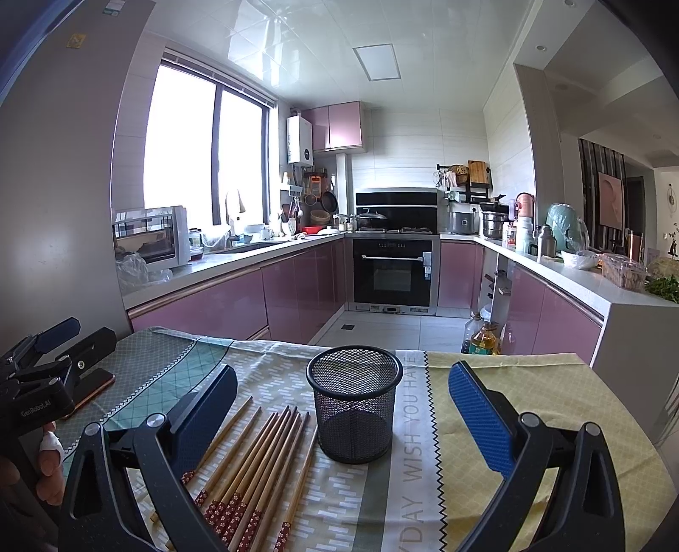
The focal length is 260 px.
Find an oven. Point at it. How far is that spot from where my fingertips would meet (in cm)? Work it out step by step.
Where the fingertips would meet: pixel (343, 365), depth ~ 12.9 cm
Oven: pixel (394, 269), depth ~ 248.9 cm
Ahead = object depth - fingertip depth = 248.9 - 12.9 = 236.0 cm
Right of the fingertips ~ 51.6 cm
Down from the fingertips ~ -27.4 cm
Distance = sqrt(ahead**2 + right**2 + down**2) = sqrt(236.0**2 + 51.6**2 + (-27.4)**2) = 243.1 cm
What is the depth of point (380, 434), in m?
0.229
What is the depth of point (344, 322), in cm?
247.3
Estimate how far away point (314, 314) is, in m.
1.988
